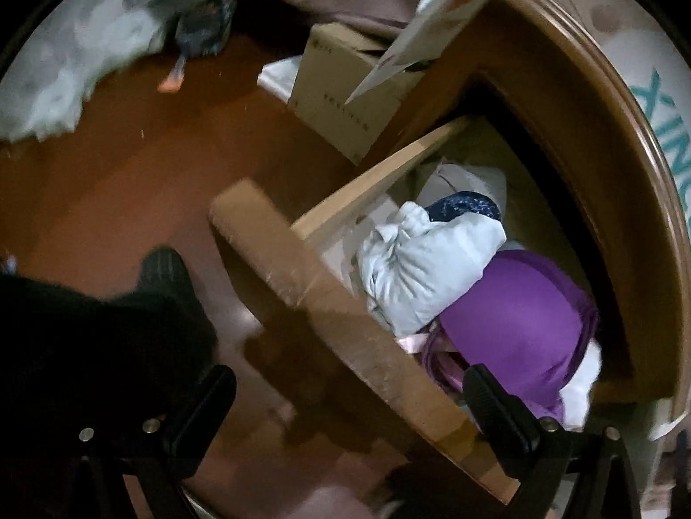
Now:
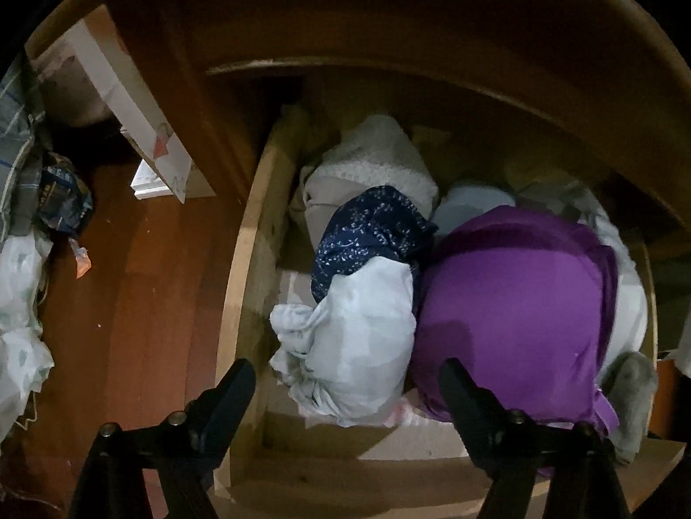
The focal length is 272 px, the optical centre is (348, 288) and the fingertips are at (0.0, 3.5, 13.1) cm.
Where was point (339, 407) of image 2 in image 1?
[391, 290]
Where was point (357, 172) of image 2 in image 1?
[476, 185]
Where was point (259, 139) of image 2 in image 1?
[444, 119]
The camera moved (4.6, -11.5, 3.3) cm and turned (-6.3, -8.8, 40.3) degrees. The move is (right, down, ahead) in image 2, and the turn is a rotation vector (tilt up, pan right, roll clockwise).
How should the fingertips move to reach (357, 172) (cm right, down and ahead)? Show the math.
Same point in image 1: (476, 185)
Lens distortion: too large to triangulate
Depth: about 16.6 cm
Right of the camera: about 0.6 cm
Down from the camera: about -7.6 cm
From the fingertips = (right, down, depth) - fingertips = (0.6, -7.6, 16.6) - (0.0, 3.5, 13.1) = (0.6, -11.1, 3.5) cm
Is that point where the fingertips would close? no
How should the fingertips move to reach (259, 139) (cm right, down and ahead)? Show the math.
Same point in image 1: (444, 119)
Lens distortion: too large to triangulate
Depth: about 14.7 cm
Right of the camera: about -5.6 cm
Down from the camera: about -9.4 cm
From the fingertips = (right, down, depth) - fingertips = (-5.6, -9.4, 14.7) - (0.0, 3.5, 13.1) = (-5.6, -12.9, 1.6) cm
Is that point where the fingertips would close? no
